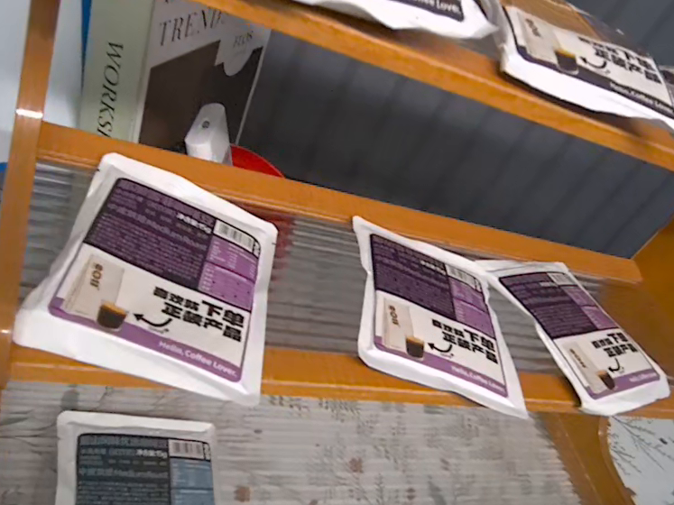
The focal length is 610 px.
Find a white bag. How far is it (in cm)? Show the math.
Pixel: (151, 296)
Edges: (64, 248), (267, 304)
Size in the image = √((267 - 64)² + (304 - 248)²) = 211 px
Actual size ≈ 9.1 cm
Depth = focal length × actual size / size in the image = 610 × 9.1 / 211 = 26.3 cm
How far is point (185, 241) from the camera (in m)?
0.29
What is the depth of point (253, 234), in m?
0.32
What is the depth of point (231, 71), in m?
0.47
